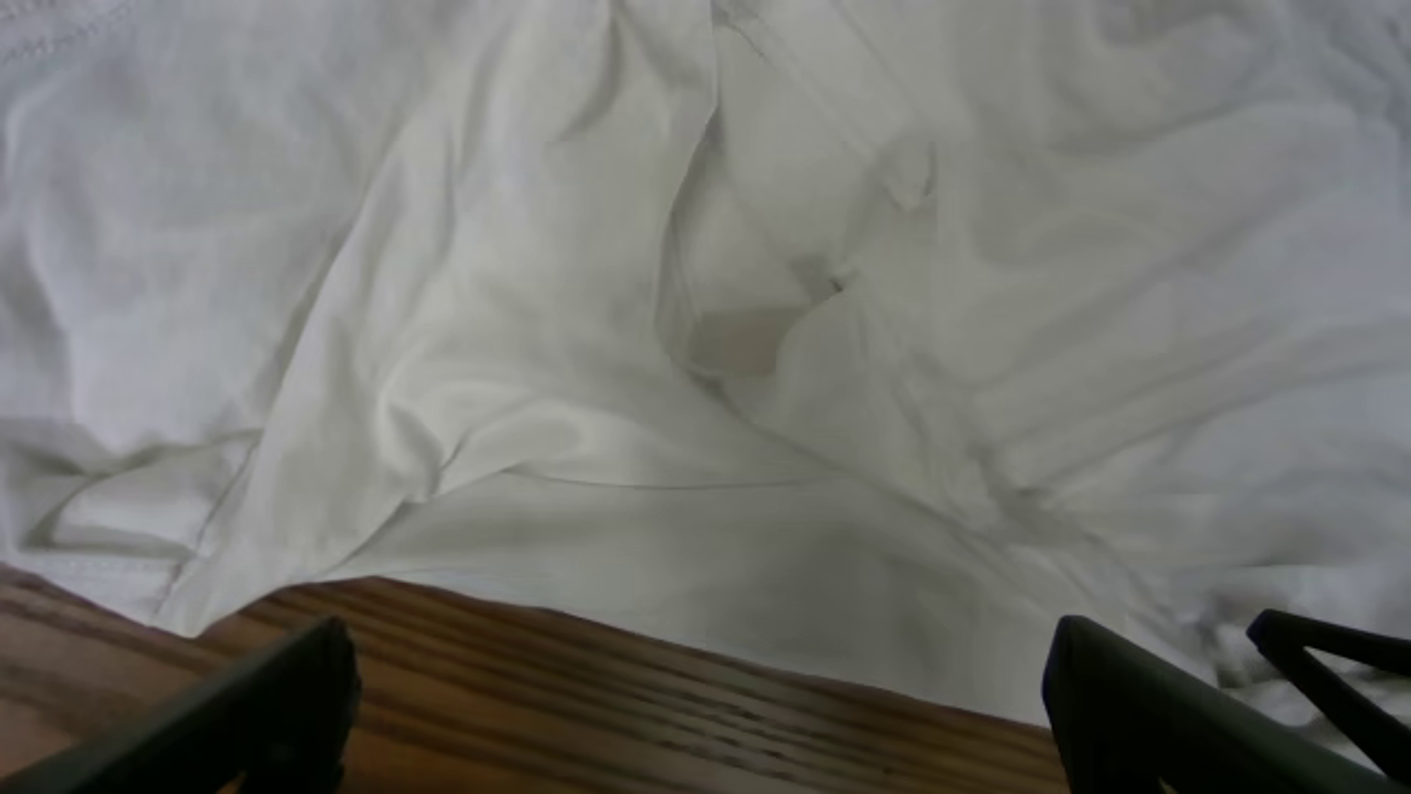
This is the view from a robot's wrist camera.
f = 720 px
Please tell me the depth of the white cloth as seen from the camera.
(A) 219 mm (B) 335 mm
(A)
